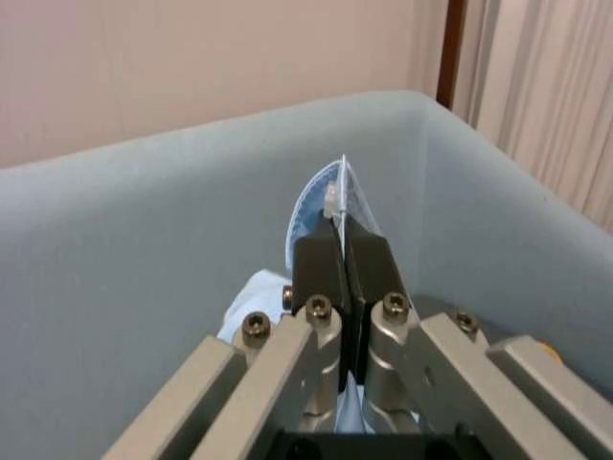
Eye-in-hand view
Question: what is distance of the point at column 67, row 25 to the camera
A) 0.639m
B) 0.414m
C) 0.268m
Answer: B)

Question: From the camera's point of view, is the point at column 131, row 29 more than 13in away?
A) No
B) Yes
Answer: B)

